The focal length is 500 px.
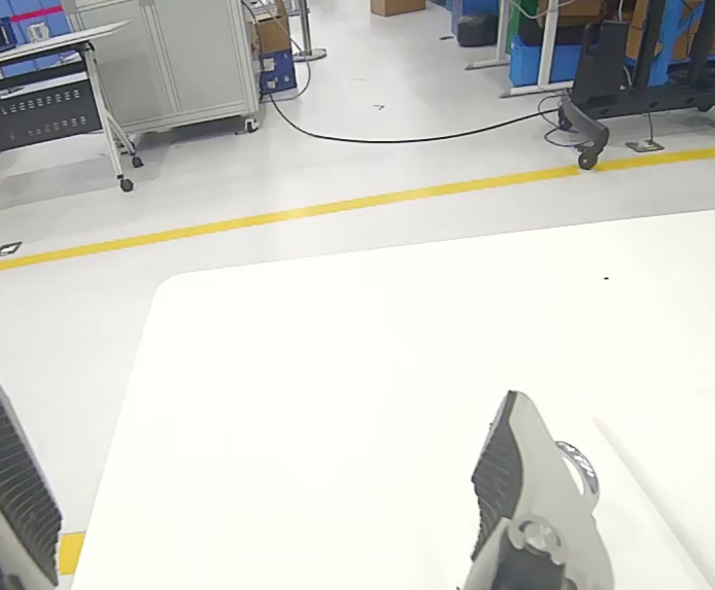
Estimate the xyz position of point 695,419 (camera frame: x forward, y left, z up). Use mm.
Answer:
(346, -219, -82)

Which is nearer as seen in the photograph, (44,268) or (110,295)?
(110,295)

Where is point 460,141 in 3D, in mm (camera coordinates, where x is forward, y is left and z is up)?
(2595, -475, 721)

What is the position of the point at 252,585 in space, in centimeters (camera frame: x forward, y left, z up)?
(25.9, 5.8, -16.7)

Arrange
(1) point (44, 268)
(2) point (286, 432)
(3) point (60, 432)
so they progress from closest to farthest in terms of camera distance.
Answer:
1. (2) point (286, 432)
2. (3) point (60, 432)
3. (1) point (44, 268)

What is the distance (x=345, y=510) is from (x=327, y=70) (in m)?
4.005

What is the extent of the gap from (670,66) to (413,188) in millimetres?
1370

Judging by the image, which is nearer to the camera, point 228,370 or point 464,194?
point 228,370

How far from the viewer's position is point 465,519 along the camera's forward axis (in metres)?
0.292

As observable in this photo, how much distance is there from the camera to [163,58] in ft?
8.876

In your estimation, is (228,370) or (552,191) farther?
(552,191)

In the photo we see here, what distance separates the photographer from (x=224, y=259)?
1.871 meters

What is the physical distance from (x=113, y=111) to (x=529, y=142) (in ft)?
7.124

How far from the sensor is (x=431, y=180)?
2293mm

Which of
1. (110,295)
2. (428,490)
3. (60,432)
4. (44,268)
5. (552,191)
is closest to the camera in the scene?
(428,490)

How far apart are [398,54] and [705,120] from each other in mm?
2196

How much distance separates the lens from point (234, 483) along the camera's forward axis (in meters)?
0.315

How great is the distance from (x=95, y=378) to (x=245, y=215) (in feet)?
3.380

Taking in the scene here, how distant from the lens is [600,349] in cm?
40.1

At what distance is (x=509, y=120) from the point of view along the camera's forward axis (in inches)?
108.53

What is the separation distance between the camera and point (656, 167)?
7.283 feet

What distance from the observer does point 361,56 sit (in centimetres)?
412.7

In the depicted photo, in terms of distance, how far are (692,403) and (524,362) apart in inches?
4.21
